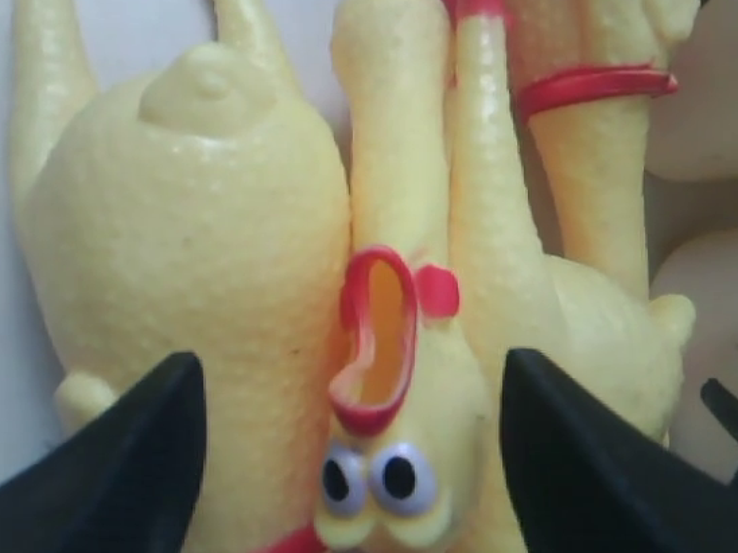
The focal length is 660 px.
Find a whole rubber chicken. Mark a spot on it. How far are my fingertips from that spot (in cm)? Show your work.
Where the fingertips would meet: pixel (351, 397), depth: about 12.0 cm
Whole rubber chicken: pixel (182, 191), depth: about 13.2 cm
Forward = object depth - fingertip depth = 13.2 - 12.0 = 1.2 cm
Right of the fingertips: about -3.4 cm
Down from the fingertips: about -3.8 cm
Total distance = sqrt(forward^2 + right^2 + down^2) = sqrt(1.2^2 + (-3.4)^2 + (-3.8)^2) = 5.2 cm
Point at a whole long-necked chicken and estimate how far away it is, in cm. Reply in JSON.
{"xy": [190, 221], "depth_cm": 13.2}
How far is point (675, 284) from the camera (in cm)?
26.7
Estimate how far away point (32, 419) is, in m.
0.18
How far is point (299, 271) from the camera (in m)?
0.14
